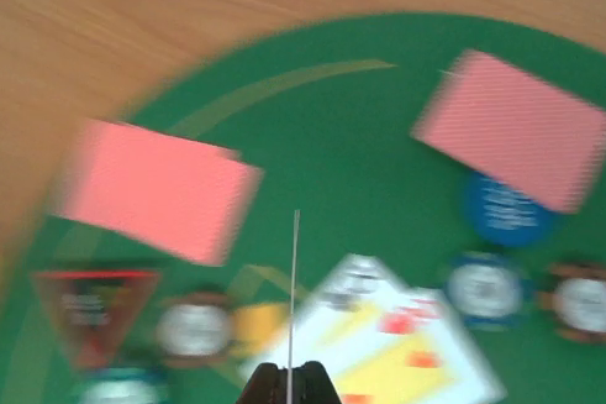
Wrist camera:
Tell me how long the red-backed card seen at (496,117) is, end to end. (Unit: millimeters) 98 millimeters
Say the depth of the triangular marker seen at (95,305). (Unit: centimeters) 26.4 centimeters
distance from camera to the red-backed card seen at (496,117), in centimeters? 27.9 centimeters
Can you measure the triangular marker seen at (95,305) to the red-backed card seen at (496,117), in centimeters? 25.0 centimeters
